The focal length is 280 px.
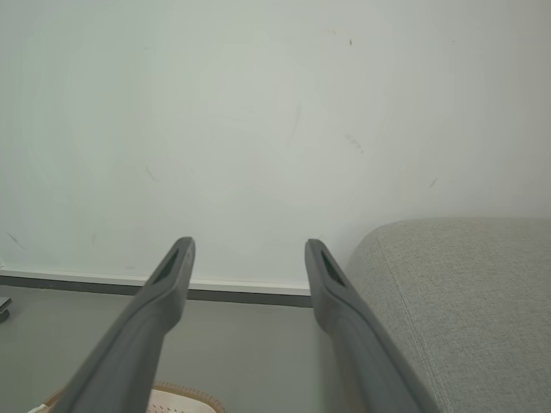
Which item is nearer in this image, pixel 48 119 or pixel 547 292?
pixel 547 292

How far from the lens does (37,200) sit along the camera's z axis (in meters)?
0.662

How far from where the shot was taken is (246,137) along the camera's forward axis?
56.3 cm

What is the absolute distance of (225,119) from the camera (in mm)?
550

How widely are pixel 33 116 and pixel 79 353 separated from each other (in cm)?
54.9

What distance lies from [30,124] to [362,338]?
0.790m

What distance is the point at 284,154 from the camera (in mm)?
571

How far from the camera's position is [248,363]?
58.8cm

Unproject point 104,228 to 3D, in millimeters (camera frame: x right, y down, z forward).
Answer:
(-443, 54, 683)

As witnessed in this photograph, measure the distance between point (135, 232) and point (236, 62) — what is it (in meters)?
0.464

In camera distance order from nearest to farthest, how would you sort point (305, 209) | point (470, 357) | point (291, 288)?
point (470, 357) → point (305, 209) → point (291, 288)

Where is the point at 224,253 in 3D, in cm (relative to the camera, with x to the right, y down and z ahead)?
(-13.1, 11.9, 69.2)

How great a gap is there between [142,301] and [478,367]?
0.285m

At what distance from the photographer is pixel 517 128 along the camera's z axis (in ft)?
1.709

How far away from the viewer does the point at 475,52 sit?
0.477 metres

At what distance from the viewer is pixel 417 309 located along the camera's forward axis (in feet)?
1.007

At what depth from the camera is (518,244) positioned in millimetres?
357

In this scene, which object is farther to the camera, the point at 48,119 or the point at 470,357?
the point at 48,119

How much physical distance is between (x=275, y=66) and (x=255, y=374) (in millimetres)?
605

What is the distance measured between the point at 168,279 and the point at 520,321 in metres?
0.325

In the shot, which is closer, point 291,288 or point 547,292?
point 547,292

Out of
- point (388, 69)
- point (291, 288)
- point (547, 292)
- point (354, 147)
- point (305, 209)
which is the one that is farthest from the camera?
point (291, 288)

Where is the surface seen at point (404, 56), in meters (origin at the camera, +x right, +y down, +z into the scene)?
(0.209, -0.245, 0.487)
